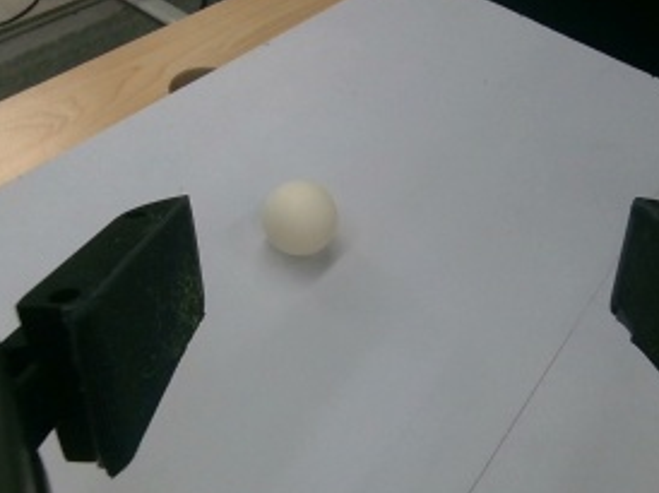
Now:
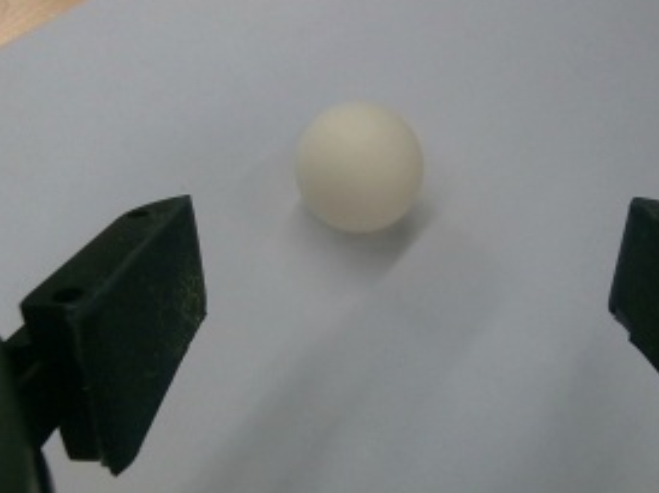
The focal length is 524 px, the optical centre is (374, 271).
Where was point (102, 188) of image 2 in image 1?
hidden
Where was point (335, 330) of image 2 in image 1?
[286, 312]
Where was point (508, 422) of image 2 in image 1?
[390, 361]
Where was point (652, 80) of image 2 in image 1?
[493, 168]
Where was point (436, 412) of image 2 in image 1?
[346, 356]
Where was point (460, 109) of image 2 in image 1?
[369, 185]
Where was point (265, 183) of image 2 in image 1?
[244, 230]
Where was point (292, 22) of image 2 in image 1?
[262, 133]
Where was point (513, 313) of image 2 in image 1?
[396, 303]
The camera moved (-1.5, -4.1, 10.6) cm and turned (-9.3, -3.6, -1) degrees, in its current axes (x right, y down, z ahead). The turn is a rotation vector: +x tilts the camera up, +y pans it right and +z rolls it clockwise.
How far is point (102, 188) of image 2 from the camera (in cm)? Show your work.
In image 1: hidden, so can't triangulate
Depth by eye ≈ 17.8 cm
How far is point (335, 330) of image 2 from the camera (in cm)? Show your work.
In image 1: (286, 312)
Lens distortion: small
Without the rotation = (286, 312) rotated by (9.3, 3.6, 1) degrees = (320, 226)
Disparity in y = 226 - 330 = -104 px
Pixels from centre = 226 - 271 = -45 px
Depth = (focal length * move down - pixels from centre * move ahead) / disparity = (524 * (-4.1) - (-45) * 10.6) / (-104) = (-2148.4 - (-477)) / (-104) = -1671.4 / (-104) = 16.1 cm
